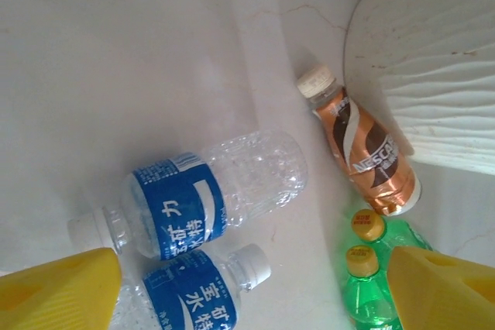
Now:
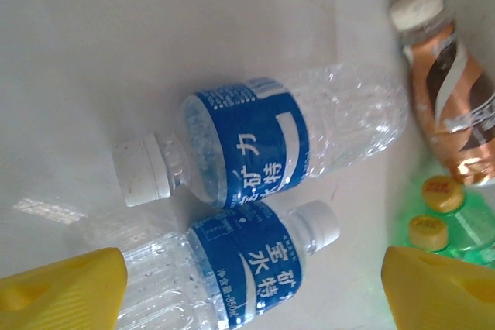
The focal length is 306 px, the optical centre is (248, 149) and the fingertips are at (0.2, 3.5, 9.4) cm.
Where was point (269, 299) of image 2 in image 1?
out of view
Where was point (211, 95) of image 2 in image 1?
[143, 173]
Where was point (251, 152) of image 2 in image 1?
[174, 213]
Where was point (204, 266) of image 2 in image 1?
[149, 310]
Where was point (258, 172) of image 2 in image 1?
[182, 228]
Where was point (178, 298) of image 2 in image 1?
out of view
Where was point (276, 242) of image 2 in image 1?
[209, 283]
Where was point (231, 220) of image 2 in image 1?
[173, 269]
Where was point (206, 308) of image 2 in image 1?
out of view
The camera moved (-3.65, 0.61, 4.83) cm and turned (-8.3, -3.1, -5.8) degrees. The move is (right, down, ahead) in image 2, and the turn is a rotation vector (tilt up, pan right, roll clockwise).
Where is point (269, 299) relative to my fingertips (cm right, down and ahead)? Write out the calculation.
In image 1: out of view, so can't triangulate
Depth ≈ 15.8 cm
Right of the camera = (x − centre x) × depth / focal length = (269 − 248) × 15.8 / 306 = 1.1 cm
Down from the camera = (y − centre y) × depth / focal length = (299 − 149) × 15.8 / 306 = 7.7 cm
Offset = (right, down, depth) − fingertips = (1.1, 7.7, 15.8) − (0.2, 3.5, 9.4) = (0.9, 4.2, 6.4) cm
Would closing now pinch that exact spot? no
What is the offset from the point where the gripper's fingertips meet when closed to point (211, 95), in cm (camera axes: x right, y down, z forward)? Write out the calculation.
In image 1: (143, 173)
Lens distortion: small
Corrected for the turn = (143, 173) rotated by (8.3, 3.1, 5.8) degrees = (161, 119)
Parallax in x = 161 − 211 = -50 px
Pixels from centre = 161 − 248 = -87 px
Depth = (focal length × move right − pixels from centre × move ahead) / parallax = (306 × (-3.65) − (-87) × 4.83) / (-50) = (-1116.9 − (-420.21)) / (-50) = -696.69 / (-50) = 13.9 cm
Right of the camera = (x − centre x) × depth / focal length = (211 − 248) × 13.9 / 306 = -1.7 cm
Down from the camera = (y − centre y) × depth / focal length = (95 − 149) × 13.9 / 306 = -2.5 cm
Offset = (right, down, depth) − fingertips = (-1.7, -2.5, 13.9) − (0.2, 3.5, 9.4) = (-1.9, -6.0, 4.5) cm
Would closing now pinch that exact spot? no
